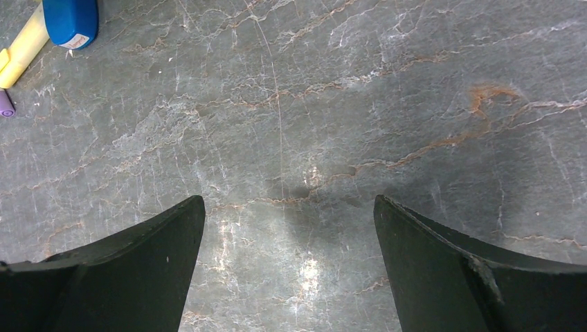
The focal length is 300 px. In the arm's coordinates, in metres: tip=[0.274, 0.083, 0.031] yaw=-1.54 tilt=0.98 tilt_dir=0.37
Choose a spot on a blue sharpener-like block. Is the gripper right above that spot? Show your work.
Blue sharpener-like block: at (70, 14)
Where the gripper would land: (308, 196)
Gap right in the image ≈ -0.200 m
Gap up in the image ≈ 0.141 m
Image right, in the arm's axes = (cos(yaw), sin(yaw)) = (cos(-1.54), sin(-1.54)) = (0.031, -1.000)
Image up, in the arm's axes = (-sin(yaw), cos(yaw)) = (1.000, 0.031)
Move = gap right × image right + gap up × image up = -0.200 × (0.031, -1.000) + 0.141 × (1.000, 0.031) = (0.135, 0.204) m
Goal = tip + move = (0.274, 0.083) + (0.135, 0.204) = (0.409, 0.287) m
Distance to move = √(0.135² + 0.204²) = 0.245 m
Lined up (within 0.02 m)? 0.245 ≥ 0.02, so no
